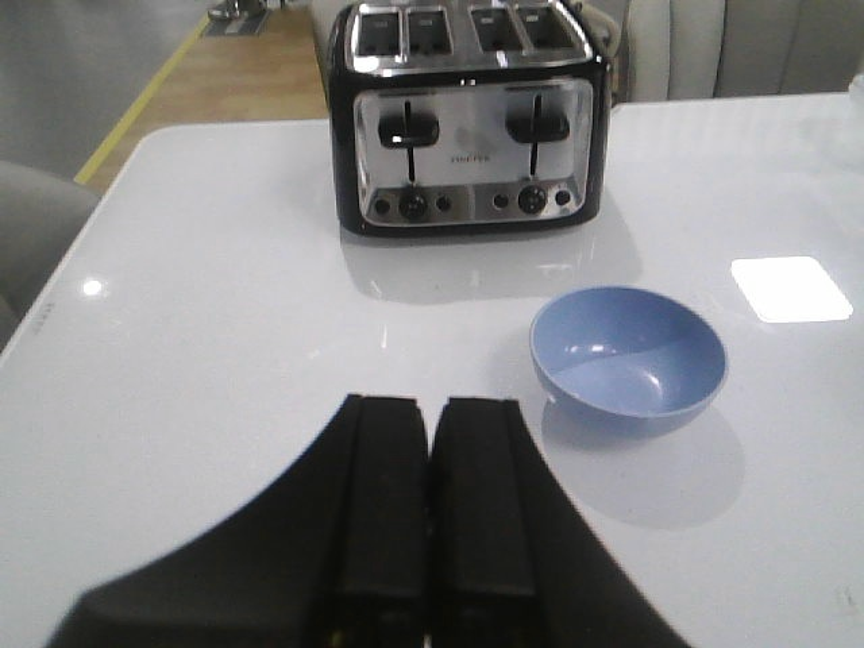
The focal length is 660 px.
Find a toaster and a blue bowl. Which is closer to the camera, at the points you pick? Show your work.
Toaster: at (469, 104), depth ~ 58.6 cm
Blue bowl: at (628, 358), depth ~ 52.2 cm
Comparison: 52.2 < 58.6
Closer to the camera: blue bowl
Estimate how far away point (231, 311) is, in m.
0.604
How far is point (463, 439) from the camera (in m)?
0.102
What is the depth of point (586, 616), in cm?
6.7
